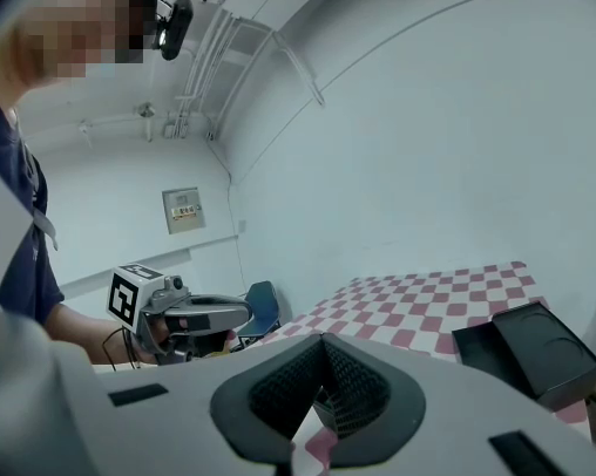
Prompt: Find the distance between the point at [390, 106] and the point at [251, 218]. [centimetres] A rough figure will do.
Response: Looks like 186 centimetres.

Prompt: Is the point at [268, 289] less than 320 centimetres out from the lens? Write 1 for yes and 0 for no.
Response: 1

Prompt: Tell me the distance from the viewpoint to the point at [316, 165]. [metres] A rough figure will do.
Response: Estimated at 1.28 metres.

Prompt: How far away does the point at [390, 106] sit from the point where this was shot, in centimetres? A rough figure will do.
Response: About 78 centimetres from the camera.

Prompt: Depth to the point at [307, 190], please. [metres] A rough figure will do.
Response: Roughly 1.39 metres from the viewpoint.

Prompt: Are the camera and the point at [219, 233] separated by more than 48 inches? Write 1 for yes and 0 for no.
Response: 1

